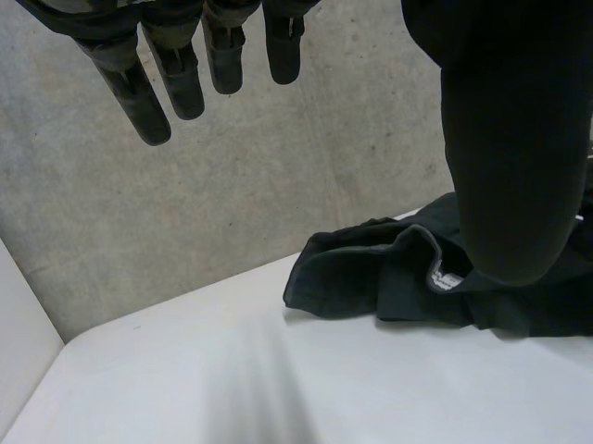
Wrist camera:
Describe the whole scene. A dark, crumpled piece of fabric lies on a smooth white surface, with a mottled grey-brown surface beyond its edge. Black gripper fingers reach into view from the top, and a larger black digit hangs down on the right.
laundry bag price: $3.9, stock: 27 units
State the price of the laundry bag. The laundry bag costs $3.9.
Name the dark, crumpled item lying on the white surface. A piece of dark fabric
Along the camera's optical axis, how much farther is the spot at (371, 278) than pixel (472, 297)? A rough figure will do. 7 cm
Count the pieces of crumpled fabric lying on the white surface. One
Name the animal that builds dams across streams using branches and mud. Beaver
